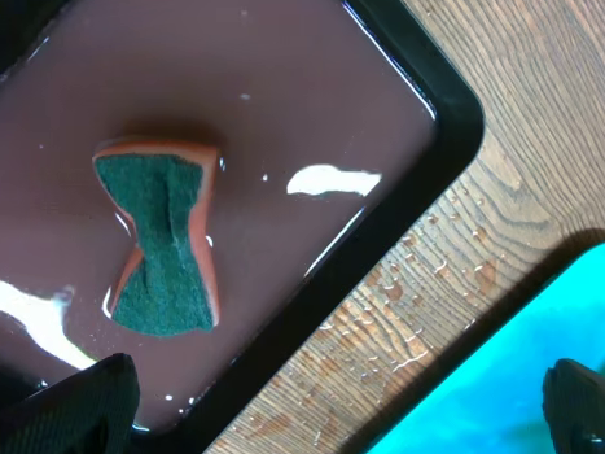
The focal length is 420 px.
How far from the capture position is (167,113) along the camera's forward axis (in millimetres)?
210

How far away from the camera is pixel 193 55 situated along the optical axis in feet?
0.672

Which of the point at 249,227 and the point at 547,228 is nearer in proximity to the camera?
the point at 249,227

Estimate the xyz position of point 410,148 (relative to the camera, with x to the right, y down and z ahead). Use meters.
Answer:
(0.062, -0.045, 0.237)

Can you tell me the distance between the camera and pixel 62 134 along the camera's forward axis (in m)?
0.204

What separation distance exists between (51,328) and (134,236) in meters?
0.065

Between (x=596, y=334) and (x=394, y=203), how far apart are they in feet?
0.728

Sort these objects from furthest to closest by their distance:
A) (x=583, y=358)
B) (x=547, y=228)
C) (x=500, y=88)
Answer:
(x=583, y=358)
(x=547, y=228)
(x=500, y=88)

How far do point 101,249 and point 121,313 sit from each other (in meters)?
0.035

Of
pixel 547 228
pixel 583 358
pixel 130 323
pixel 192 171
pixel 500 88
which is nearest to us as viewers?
pixel 192 171

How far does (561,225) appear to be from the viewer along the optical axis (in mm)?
280

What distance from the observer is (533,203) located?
10.62 inches

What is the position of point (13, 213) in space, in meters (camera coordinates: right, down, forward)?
(-0.135, -0.006, 0.210)

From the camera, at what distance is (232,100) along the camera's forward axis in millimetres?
214

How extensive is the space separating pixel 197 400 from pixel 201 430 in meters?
0.022

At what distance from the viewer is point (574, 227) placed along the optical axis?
28.3 cm

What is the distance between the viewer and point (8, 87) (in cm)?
19.5

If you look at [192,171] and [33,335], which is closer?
[192,171]

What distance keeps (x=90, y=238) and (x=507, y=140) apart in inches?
9.60

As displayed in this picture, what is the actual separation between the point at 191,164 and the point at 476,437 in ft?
0.977

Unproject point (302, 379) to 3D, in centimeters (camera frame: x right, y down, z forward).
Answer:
(0.1, 9.9, 27.4)

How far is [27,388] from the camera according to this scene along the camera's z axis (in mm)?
234

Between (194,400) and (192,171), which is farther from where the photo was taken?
(194,400)
